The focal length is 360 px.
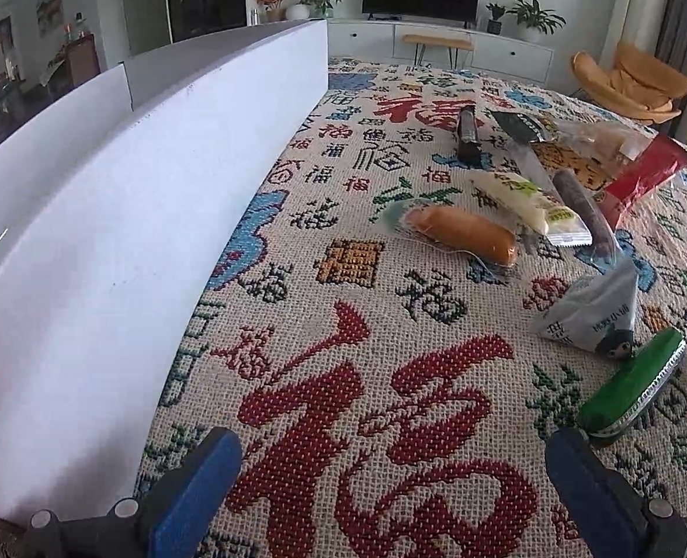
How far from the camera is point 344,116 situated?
0.346 meters

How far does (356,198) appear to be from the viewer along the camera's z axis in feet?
0.778

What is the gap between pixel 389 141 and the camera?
29.9 centimetres

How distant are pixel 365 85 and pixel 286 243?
33.7cm

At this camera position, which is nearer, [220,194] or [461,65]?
[220,194]

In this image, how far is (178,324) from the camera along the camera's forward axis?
159 millimetres

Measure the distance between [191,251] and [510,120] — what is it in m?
0.274

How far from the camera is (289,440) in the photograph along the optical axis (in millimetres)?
128

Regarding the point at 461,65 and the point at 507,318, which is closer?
the point at 507,318

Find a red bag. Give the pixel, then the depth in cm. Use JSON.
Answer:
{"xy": [644, 176], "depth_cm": 19.9}

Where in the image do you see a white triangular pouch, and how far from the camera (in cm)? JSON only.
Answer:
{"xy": [597, 311], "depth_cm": 13.2}

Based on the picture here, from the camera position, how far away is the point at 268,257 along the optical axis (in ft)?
0.656

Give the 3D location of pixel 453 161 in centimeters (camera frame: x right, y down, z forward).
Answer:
(8.6, -9.8, 27.5)

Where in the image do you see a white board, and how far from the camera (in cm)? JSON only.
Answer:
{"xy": [94, 252], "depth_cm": 9.8}

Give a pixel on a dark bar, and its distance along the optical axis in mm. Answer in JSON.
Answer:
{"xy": [468, 130], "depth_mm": 276}

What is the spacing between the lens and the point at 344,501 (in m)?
0.110

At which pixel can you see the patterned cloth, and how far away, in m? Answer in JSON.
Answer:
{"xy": [328, 334], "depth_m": 0.161}

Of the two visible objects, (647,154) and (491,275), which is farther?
(647,154)

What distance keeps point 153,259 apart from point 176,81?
1.280 ft

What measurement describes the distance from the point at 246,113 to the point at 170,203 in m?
0.094

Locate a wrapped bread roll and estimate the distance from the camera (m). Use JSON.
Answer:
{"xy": [462, 232], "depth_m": 0.184}

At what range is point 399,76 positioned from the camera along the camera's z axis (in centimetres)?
47.6

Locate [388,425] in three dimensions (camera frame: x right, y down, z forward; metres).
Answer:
(0.017, 0.056, 0.130)
